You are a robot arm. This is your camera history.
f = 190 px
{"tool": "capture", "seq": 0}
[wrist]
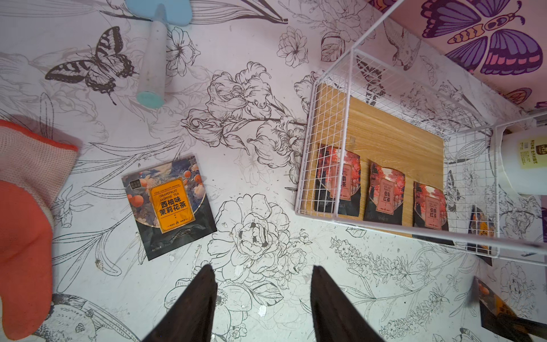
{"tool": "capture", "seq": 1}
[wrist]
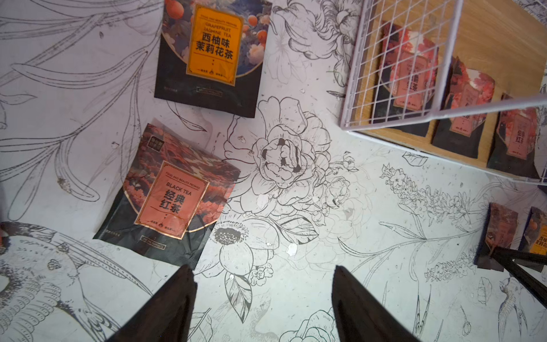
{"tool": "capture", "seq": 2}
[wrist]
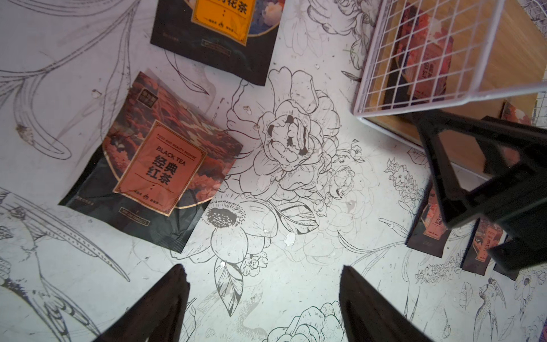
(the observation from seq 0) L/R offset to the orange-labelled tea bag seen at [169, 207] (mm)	109 left
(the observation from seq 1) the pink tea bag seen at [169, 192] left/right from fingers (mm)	74 left
